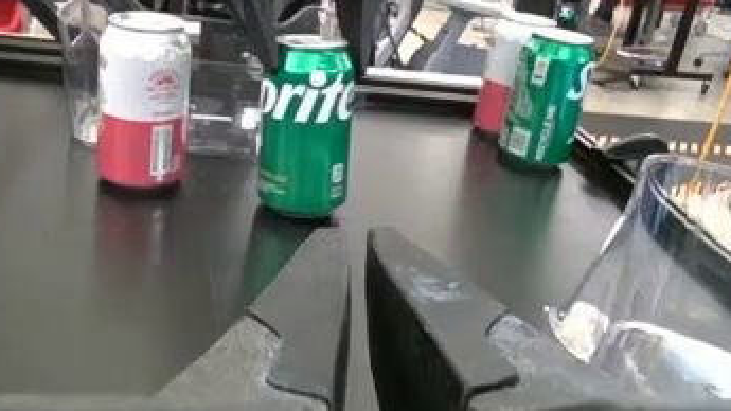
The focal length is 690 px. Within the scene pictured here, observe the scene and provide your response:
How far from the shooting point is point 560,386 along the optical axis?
0.07 metres

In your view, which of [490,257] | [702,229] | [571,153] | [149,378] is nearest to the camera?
[149,378]

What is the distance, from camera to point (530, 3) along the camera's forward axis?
4531mm

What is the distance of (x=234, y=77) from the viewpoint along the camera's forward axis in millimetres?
557

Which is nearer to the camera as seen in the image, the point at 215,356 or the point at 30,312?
the point at 215,356

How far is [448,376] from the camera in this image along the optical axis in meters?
0.07

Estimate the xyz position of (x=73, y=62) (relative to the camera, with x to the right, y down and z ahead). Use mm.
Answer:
(-238, -115, 529)

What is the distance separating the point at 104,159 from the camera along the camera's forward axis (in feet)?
1.62

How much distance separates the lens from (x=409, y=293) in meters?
0.08

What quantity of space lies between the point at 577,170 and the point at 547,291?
0.822ft

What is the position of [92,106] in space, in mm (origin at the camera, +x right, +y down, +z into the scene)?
(-227, -81, 547)

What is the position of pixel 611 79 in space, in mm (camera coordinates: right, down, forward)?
(1669, -876, 4908)

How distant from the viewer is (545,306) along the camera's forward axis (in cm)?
45.4

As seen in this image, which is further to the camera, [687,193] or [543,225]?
[543,225]

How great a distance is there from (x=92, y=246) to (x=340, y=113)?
0.613 ft

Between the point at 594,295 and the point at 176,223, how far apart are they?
0.902 feet

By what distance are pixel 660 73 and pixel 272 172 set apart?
502.8 cm

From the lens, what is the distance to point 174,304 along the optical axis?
15.09 inches

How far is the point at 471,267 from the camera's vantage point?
18.96 inches

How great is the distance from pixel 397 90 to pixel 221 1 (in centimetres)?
38.0

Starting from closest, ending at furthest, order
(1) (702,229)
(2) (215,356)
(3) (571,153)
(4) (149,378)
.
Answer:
(2) (215,356) < (4) (149,378) < (1) (702,229) < (3) (571,153)

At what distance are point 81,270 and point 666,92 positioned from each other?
4980 millimetres

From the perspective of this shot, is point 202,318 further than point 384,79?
No
